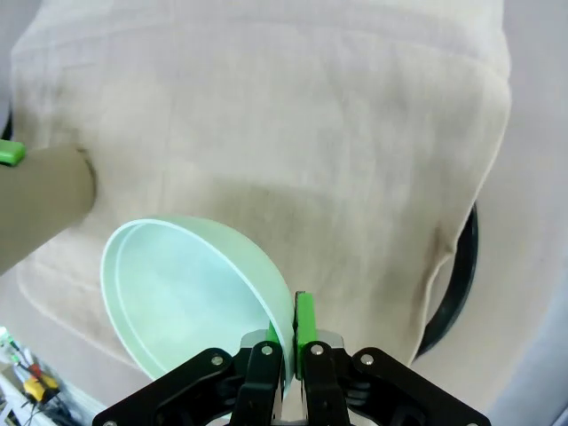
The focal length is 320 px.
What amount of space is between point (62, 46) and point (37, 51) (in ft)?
0.140

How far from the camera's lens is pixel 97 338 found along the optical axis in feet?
0.859

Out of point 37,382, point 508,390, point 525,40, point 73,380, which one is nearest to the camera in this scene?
point 525,40

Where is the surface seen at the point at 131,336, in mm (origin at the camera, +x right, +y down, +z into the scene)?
(-91, 67, 163)

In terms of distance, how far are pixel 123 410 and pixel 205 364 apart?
0.032 meters

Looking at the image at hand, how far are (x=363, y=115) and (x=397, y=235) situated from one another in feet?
0.229

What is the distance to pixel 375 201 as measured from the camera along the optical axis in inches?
6.95

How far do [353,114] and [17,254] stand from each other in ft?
0.743

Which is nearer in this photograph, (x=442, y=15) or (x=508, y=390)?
(x=442, y=15)

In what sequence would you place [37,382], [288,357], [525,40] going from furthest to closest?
[37,382]
[525,40]
[288,357]

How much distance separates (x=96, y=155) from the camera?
0.220 meters

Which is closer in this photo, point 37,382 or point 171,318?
point 171,318

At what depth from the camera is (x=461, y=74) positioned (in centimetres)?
14.2

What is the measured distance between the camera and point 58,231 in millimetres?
199

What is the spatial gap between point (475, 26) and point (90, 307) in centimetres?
37.3

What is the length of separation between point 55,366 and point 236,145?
437 millimetres

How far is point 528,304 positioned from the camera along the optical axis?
0.178 metres

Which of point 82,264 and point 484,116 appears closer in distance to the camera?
point 484,116

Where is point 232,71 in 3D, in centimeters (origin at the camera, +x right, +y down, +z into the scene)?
(-3.4, -9.0, 17.9)

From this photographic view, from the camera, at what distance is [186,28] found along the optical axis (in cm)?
17.7

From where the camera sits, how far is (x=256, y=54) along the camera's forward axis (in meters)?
0.172

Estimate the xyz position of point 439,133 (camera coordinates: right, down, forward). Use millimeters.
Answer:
(80, -46, 154)

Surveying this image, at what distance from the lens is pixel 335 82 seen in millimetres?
165
